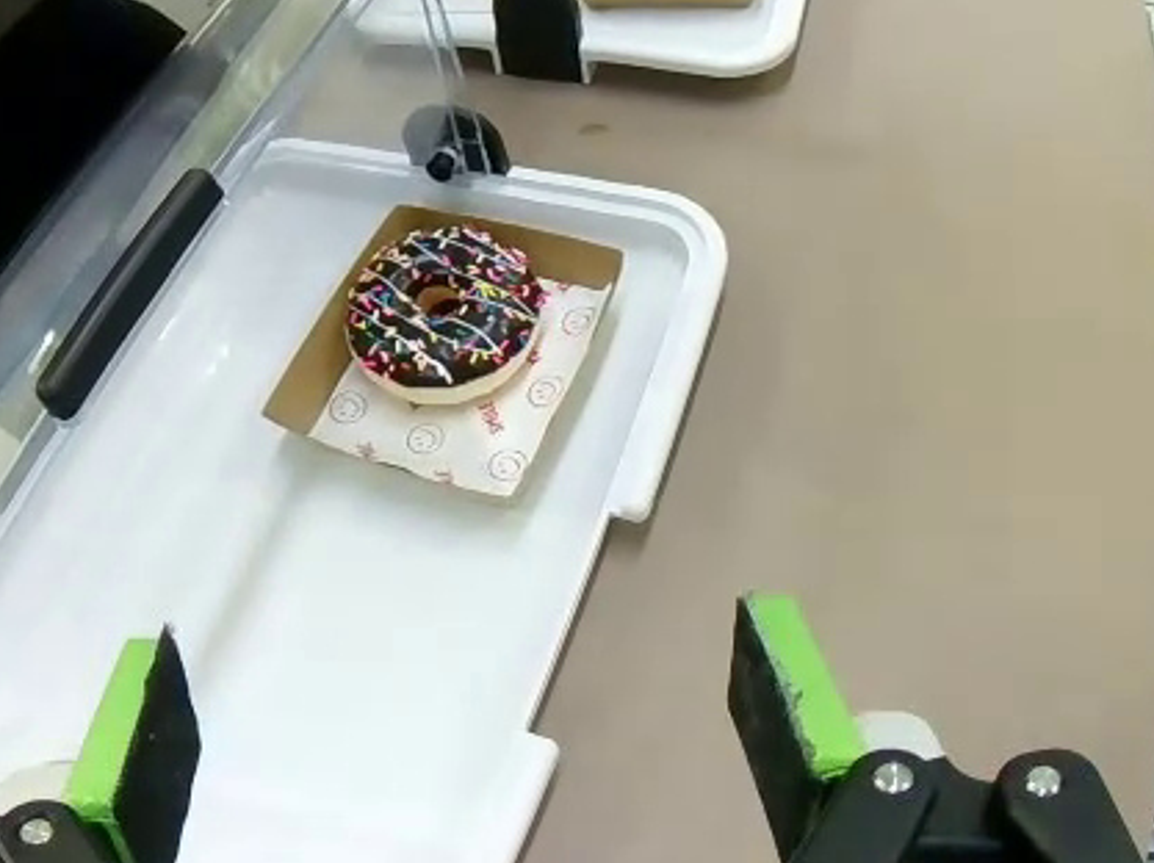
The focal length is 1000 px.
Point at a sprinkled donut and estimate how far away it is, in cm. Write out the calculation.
Location: (446, 302)
Opposite edges: (347, 315), (538, 315)
Apparent size = 538 - 347 = 191 px
Physical size ≈ 9.1 cm
Depth = focal length * physical size / apparent size = 1000 * 9.1 / 191 = 47.6 cm
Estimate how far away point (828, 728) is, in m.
0.10
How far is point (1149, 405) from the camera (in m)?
0.40
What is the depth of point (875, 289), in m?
0.48
